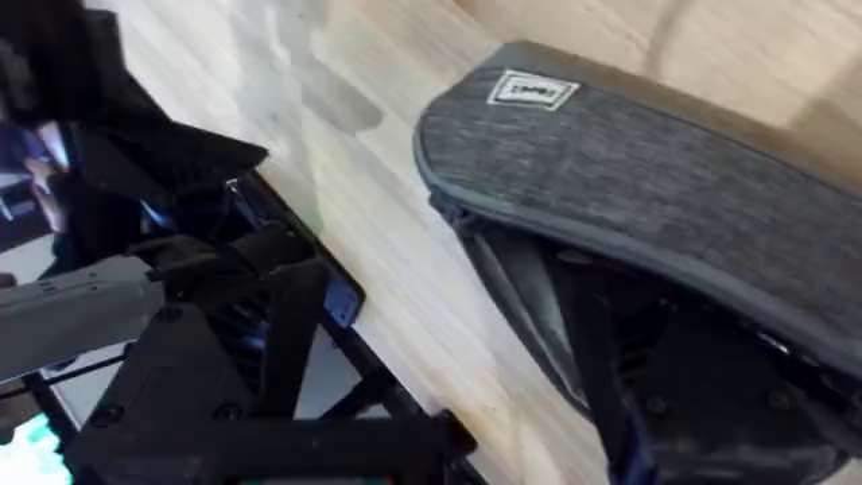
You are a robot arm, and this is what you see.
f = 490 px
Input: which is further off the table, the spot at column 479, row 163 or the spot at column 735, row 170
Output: The spot at column 479, row 163
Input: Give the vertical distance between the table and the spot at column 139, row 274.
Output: 0.155 meters
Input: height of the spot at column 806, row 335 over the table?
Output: 0.095 meters
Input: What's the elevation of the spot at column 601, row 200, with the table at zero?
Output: 0.087 meters
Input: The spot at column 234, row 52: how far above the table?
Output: 0.000 meters
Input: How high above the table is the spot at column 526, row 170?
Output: 0.084 meters
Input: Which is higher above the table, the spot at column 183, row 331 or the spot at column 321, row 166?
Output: The spot at column 183, row 331
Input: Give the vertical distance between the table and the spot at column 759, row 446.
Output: 0.168 meters
